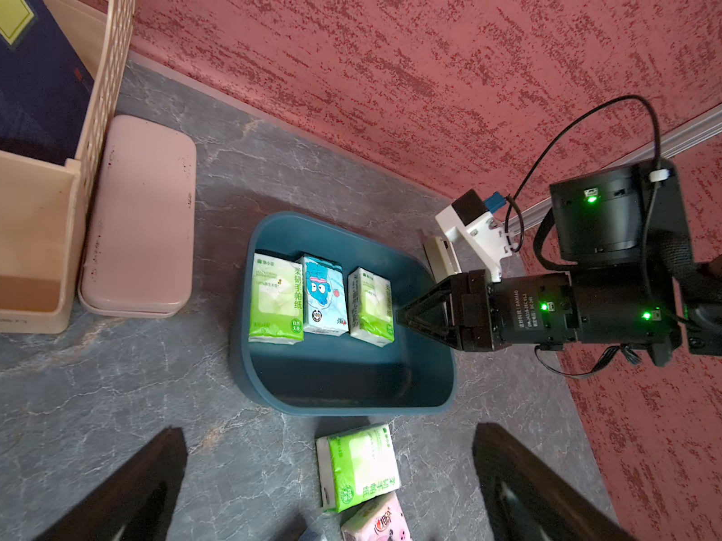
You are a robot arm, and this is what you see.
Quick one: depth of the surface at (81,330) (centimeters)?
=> 19.6 cm
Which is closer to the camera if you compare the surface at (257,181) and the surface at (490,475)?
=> the surface at (490,475)
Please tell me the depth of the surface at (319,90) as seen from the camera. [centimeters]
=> 42.0 cm
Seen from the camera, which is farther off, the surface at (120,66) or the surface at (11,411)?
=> the surface at (120,66)
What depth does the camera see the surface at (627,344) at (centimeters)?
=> 24.6 cm
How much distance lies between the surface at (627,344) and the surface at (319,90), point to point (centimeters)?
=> 42.0 cm
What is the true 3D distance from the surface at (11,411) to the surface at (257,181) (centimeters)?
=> 27.1 cm
